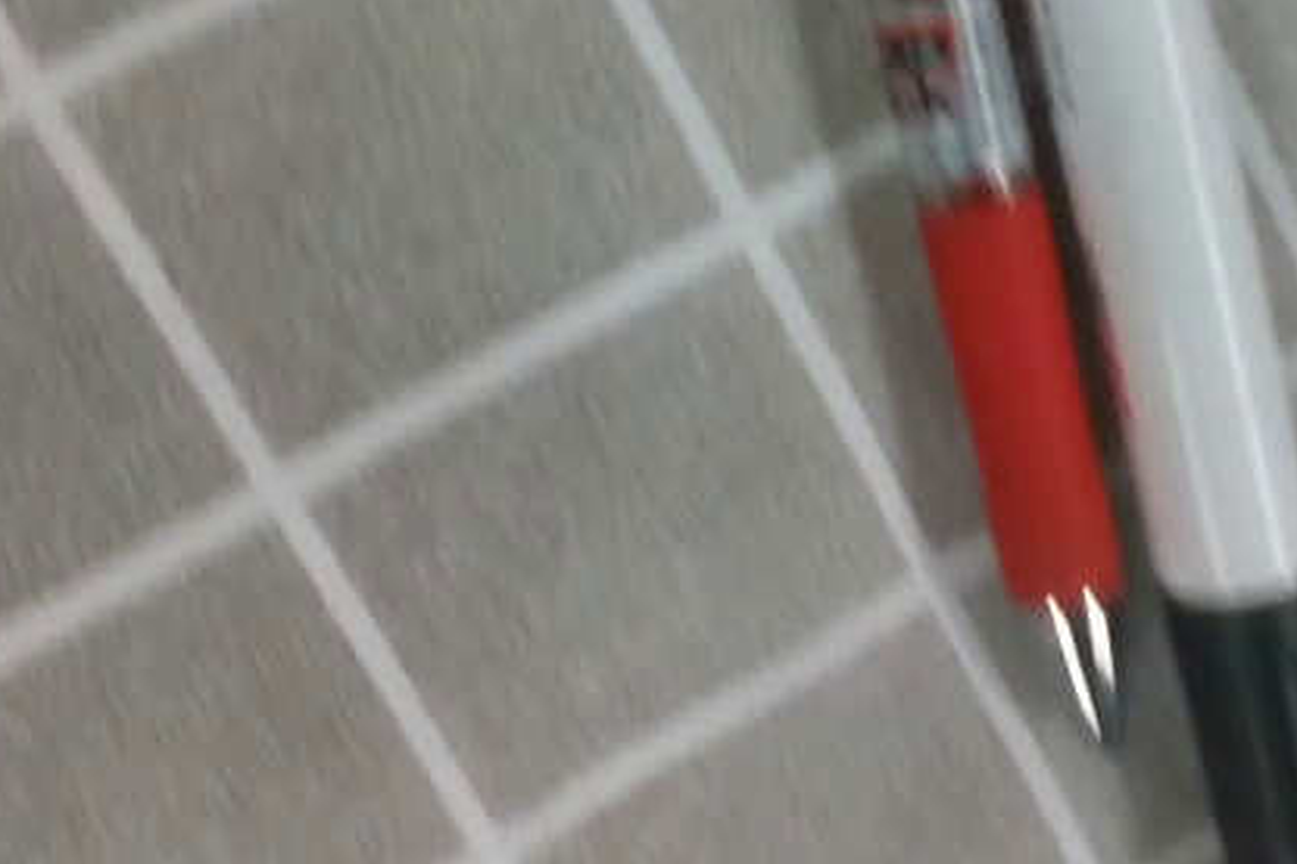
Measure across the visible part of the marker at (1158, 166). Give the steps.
Actual span ≈ 1.5 cm
Opposite edges: (1063, 187), (1234, 151)
Span in the image = √((1234 − 1063)² + (187 − 151)²) = 175 px
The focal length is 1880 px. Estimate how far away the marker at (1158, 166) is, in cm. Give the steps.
Distance from the camera = focal length × actual span ÷ span in the image = 1880 × 1.5 ÷ 175 = 16.1 cm
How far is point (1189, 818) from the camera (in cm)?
18.8
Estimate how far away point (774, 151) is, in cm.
17.2
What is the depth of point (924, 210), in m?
0.170
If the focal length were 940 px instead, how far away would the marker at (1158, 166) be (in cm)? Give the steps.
Distance from the camera = focal length × actual span ÷ span in the image = 940 × 1.5 ÷ 175 = 8.1 cm
